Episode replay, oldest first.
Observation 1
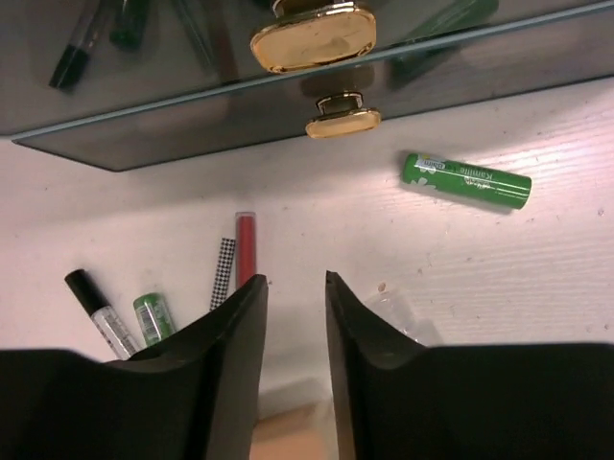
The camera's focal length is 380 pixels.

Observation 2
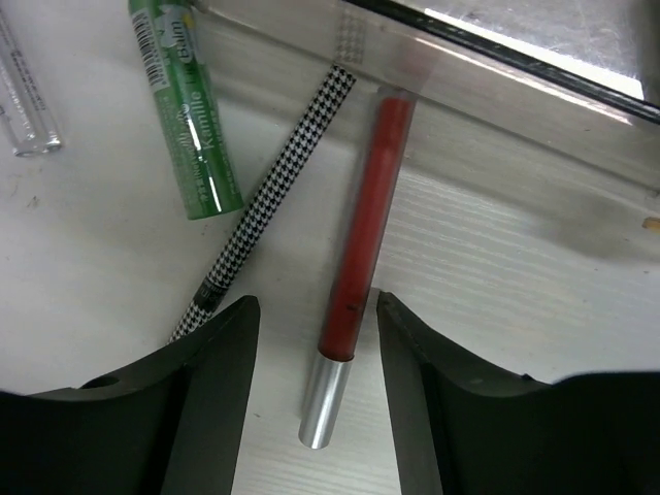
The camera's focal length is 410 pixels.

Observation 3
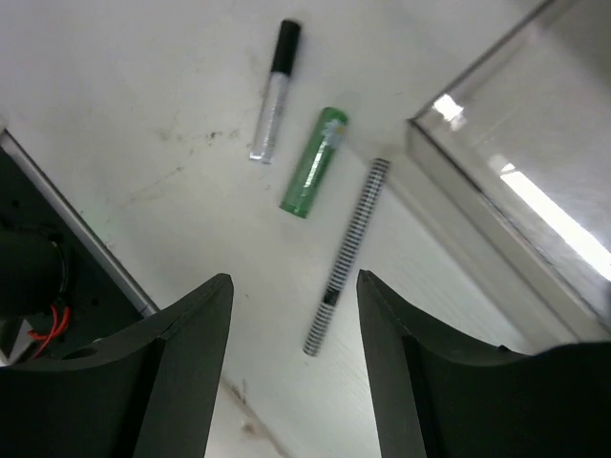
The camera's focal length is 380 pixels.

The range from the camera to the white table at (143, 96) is 10.5 inches.
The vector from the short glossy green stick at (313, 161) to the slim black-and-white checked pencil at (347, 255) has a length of 2.4 inches.
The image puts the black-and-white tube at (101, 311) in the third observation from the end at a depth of 10.1 inches.
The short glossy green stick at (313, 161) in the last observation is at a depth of 9.1 inches.
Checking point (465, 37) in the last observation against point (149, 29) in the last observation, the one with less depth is point (465, 37) in the last observation.
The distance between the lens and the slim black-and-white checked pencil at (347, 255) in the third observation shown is 9.3 inches.
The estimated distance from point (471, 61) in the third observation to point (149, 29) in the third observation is 8.6 inches.
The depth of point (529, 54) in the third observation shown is 8.5 inches.
